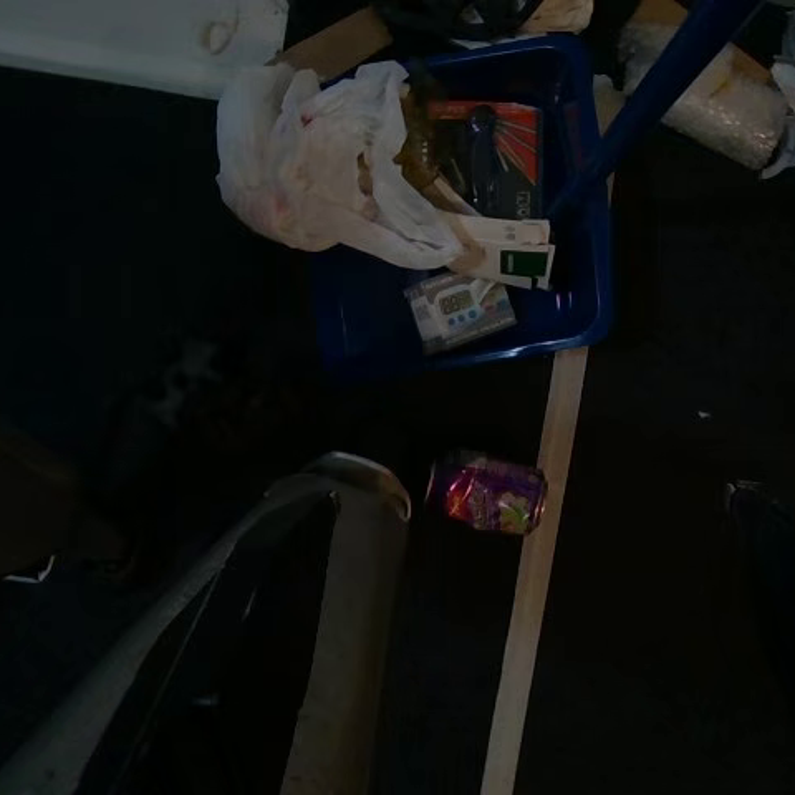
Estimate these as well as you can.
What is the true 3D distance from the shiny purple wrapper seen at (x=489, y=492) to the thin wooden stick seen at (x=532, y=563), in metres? about 0.105 m
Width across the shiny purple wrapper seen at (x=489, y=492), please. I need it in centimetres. about 6.4 cm
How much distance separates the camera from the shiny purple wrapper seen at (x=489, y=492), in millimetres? about 584 mm
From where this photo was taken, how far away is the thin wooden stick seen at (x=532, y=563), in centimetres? about 63.8 cm
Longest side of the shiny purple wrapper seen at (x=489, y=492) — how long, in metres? about 0.103 m
